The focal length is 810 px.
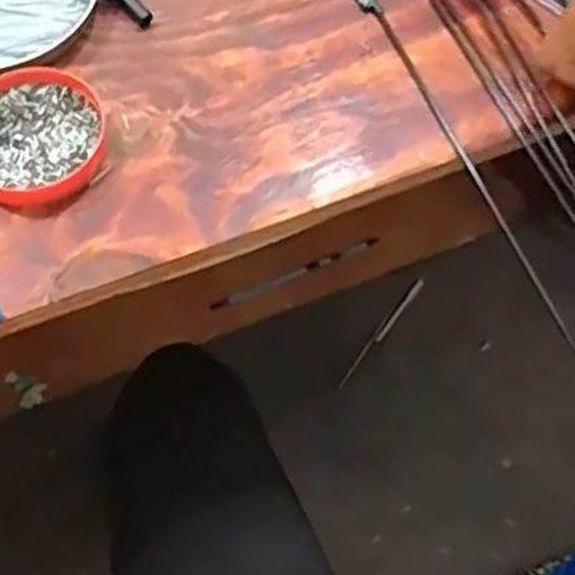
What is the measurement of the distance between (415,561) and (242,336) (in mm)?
373

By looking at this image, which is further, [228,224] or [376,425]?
[376,425]

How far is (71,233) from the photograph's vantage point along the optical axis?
41.2 centimetres

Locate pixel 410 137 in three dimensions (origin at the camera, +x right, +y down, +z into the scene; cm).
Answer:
(6.6, -8.3, 45.1)

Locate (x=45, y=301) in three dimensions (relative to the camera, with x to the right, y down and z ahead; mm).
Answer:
(-120, 7, 393)

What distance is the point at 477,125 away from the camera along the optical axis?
1.493 feet

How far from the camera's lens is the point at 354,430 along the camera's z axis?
1134mm

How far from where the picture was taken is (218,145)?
43.9 cm

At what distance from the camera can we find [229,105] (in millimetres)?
453

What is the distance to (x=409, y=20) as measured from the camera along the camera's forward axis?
0.49 m

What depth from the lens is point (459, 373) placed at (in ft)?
4.15

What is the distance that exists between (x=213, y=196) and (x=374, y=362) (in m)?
0.84

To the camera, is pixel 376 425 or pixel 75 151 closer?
pixel 75 151

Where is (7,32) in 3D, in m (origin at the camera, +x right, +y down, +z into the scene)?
(-0.168, -0.153, 0.463)

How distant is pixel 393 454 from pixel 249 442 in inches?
22.83

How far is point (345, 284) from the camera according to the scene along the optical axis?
4.219ft

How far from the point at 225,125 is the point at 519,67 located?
0.570 ft

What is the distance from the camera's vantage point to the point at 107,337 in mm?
1211

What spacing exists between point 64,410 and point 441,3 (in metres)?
0.88

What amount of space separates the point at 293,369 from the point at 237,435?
0.56m
